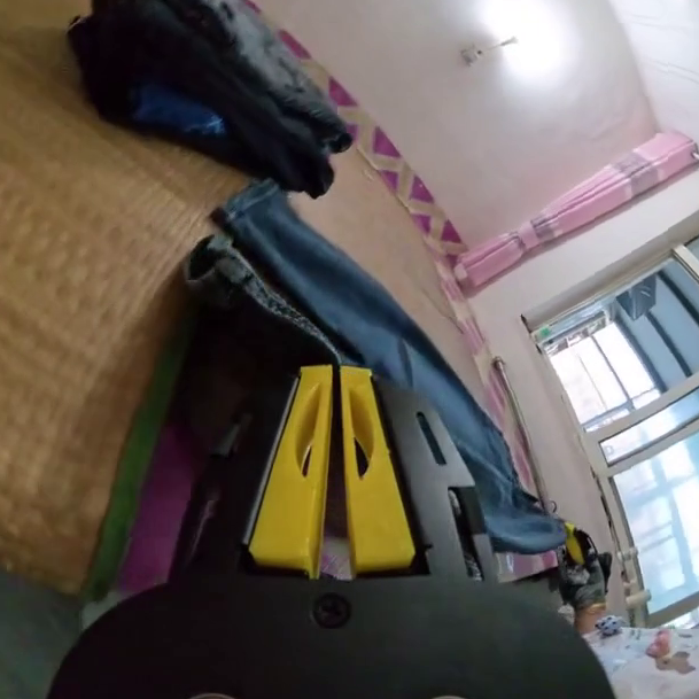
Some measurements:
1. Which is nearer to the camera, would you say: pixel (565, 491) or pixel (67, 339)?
Pixel (67, 339)
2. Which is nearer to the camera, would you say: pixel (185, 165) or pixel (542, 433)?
Pixel (185, 165)
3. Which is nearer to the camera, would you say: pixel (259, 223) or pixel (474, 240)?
Pixel (259, 223)
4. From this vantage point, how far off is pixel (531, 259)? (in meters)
2.07 m
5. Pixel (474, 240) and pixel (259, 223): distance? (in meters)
2.40 m
